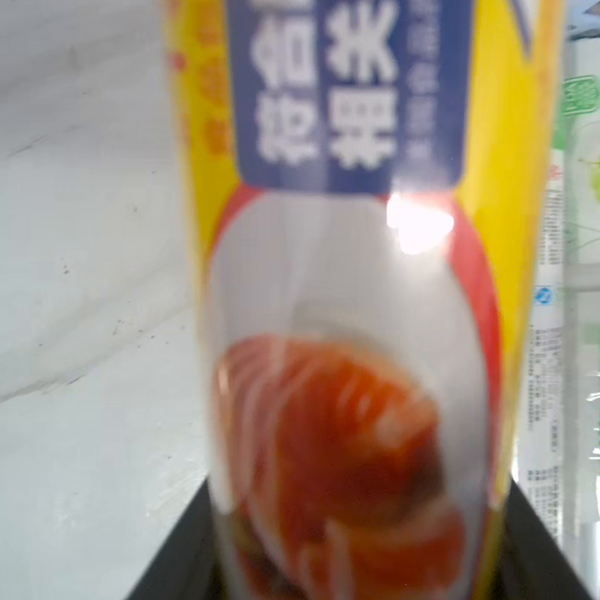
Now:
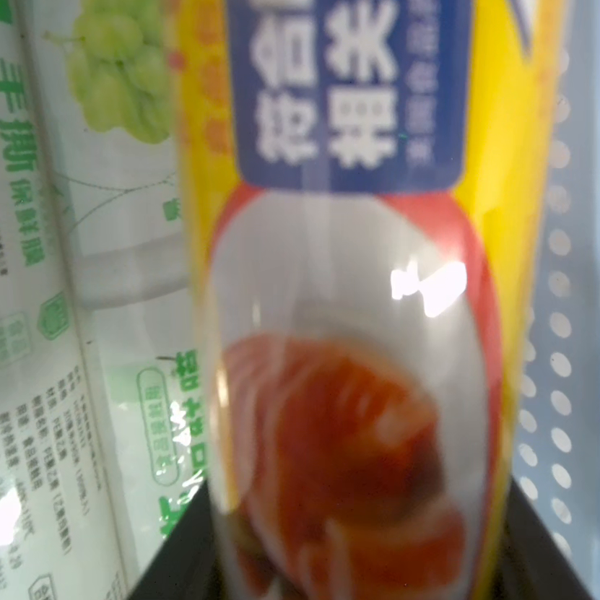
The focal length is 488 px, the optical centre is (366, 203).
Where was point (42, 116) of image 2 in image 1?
[575, 196]
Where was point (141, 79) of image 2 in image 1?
out of view
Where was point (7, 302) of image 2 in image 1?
[564, 276]
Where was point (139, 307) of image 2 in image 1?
out of view
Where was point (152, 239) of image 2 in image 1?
out of view
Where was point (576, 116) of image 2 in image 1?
out of view
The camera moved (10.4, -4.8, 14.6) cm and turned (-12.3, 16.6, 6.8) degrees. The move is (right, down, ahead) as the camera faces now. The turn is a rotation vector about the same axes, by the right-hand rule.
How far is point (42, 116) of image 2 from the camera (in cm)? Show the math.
Same point in image 1: (575, 196)
Lens distortion: small
Without the rotation = (575, 196) rotated by (12.3, -16.6, -6.8) degrees = (418, 78)
Disparity in x = 418 − 42 = 376 px
Pixels from centre = 418 − 366 = 52 px
Depth = (focal length × move right − pixels from centre × move ahead) / disparity = (488 × 10.4 − 52 × 14.6) / 376 = (5075.2 − 759.2) / 376 = 4316 / 376 = 11.5 cm
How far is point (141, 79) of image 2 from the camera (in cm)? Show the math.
Same point in image 1: out of view, so can't triangulate
Depth by eye ≈ 11.7 cm
